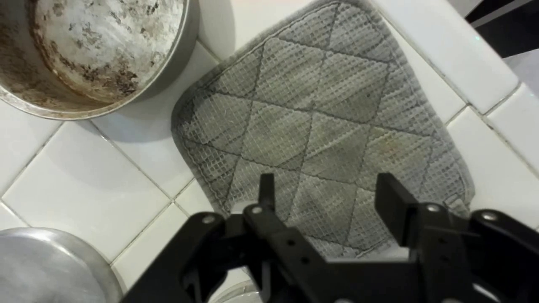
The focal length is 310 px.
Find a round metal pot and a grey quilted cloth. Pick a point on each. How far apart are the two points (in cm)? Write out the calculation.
Round metal pot: pixel (96, 53), depth: about 25.1 cm
Grey quilted cloth: pixel (309, 112), depth: about 24.5 cm
Offset in the image plane: about 17.9 cm
Depth offset = 25.1 - 24.5 = 0.6 cm
Straight-line distance = sqrt(offset in the image plane^2 + depth offset^2) = sqrt(17.9^2 + 0.6^2) = 17.9 cm
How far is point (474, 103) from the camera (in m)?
0.236
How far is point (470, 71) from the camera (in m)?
0.233
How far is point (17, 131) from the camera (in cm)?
26.7
